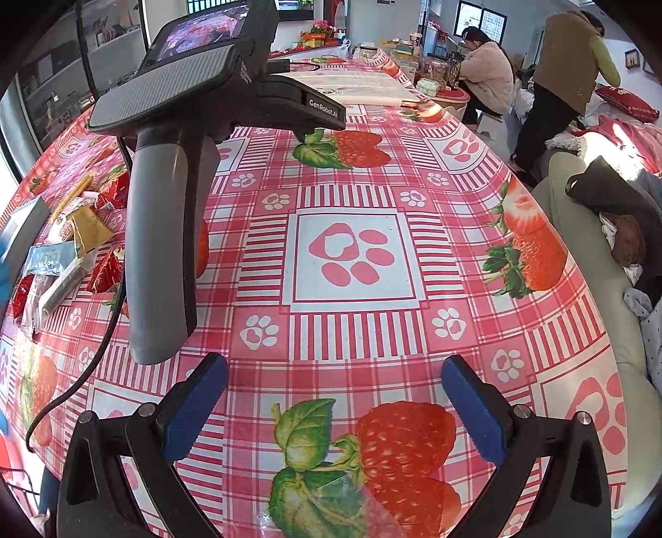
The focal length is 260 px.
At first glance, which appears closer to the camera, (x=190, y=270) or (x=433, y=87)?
(x=190, y=270)

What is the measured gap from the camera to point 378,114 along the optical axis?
0.255m

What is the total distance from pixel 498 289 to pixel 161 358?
0.594ft

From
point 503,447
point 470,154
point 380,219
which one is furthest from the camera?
point 470,154

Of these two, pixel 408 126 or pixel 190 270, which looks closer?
pixel 190 270

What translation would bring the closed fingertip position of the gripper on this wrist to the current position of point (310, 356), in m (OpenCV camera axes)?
(-0.012, -0.002, -0.015)

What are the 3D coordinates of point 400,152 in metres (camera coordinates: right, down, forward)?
(0.060, -0.118, 0.204)

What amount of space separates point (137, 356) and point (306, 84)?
0.396 m

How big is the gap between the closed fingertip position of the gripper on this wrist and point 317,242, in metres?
0.064

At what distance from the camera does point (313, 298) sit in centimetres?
13.0

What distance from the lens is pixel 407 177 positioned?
0.184 metres

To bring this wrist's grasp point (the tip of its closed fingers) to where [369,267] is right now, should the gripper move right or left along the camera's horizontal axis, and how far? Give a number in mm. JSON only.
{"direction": "right", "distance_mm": 19}

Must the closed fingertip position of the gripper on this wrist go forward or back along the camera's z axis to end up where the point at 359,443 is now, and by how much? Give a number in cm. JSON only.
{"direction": "back", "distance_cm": 3.8}

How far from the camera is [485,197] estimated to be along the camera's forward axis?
0.163 metres

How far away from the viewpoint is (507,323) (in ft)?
0.380

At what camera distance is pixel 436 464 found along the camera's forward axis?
8.3 cm

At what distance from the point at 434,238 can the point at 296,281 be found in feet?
0.293

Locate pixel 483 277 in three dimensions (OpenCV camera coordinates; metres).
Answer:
(0.089, -0.003, 0.134)

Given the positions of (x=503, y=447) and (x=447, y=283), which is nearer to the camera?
(x=503, y=447)

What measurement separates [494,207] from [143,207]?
0.208 metres

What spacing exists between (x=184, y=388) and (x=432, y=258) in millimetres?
141

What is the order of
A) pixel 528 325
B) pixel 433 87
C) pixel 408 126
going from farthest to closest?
1. pixel 433 87
2. pixel 408 126
3. pixel 528 325

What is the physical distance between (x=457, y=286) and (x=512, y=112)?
2.358 metres

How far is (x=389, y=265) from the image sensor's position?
0.462ft

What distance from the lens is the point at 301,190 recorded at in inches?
6.81

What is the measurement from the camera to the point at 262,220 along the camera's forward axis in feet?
0.516

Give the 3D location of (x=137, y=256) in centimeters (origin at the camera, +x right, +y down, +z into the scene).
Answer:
(-7.9, -1.1, 8.1)
